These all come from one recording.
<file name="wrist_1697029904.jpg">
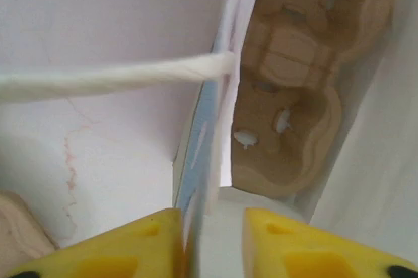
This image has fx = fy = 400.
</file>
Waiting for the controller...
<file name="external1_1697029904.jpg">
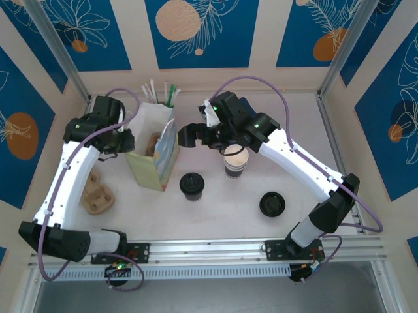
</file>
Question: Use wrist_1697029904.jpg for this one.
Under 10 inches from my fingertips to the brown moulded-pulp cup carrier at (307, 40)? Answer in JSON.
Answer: {"answer": true}

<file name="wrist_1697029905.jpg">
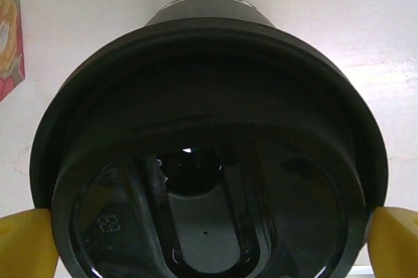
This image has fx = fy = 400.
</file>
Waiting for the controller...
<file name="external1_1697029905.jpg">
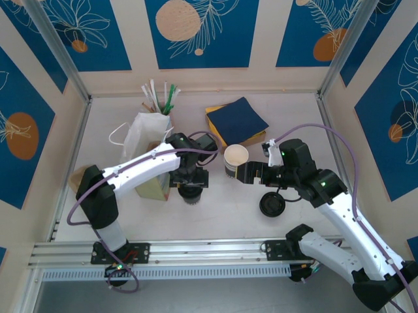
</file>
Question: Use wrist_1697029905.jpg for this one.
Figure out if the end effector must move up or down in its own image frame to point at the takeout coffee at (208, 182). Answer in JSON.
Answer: {"answer": "up"}

